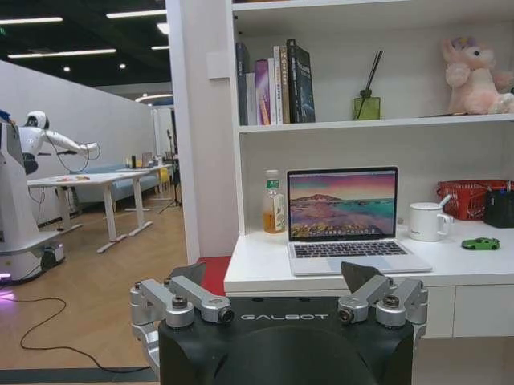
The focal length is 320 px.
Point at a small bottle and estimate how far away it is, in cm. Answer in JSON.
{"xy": [274, 200], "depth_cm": 99.1}
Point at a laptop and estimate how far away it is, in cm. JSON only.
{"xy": [341, 208], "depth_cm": 86.5}
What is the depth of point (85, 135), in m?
5.41
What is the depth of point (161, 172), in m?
6.66
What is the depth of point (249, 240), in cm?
96.5
